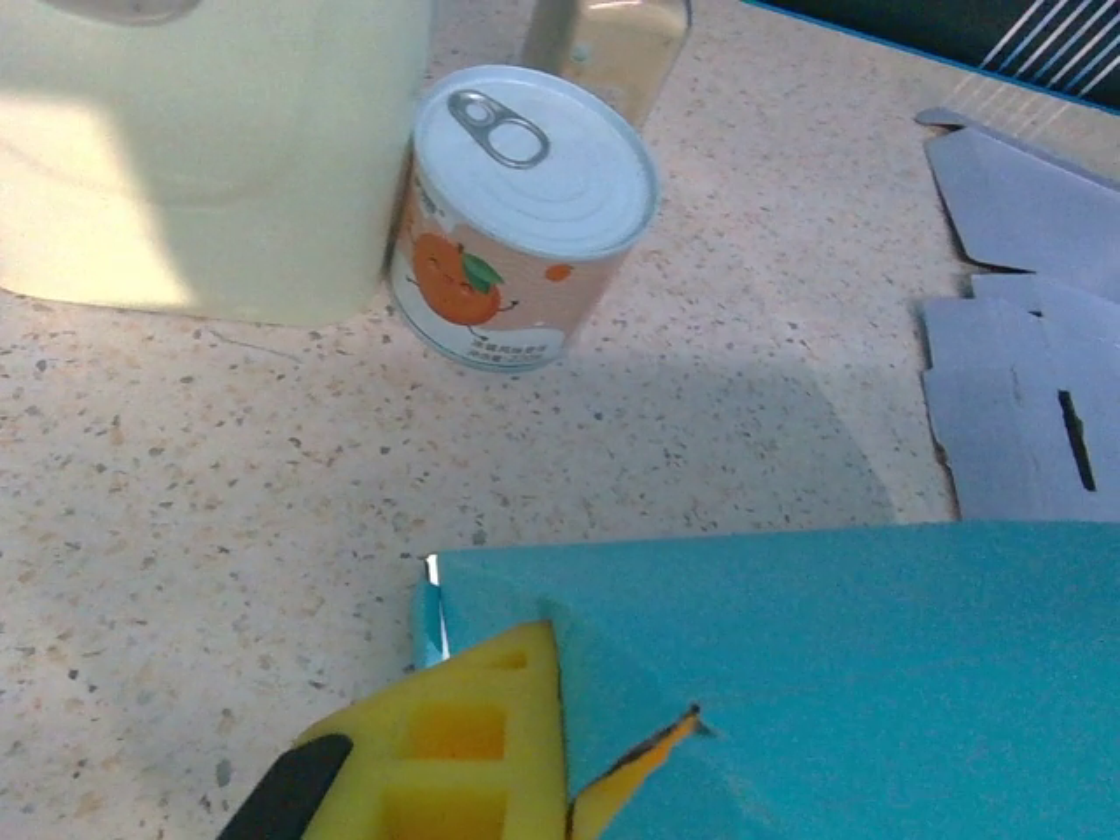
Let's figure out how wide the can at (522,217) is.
65 mm
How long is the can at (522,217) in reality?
95 mm
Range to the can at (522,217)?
187 mm
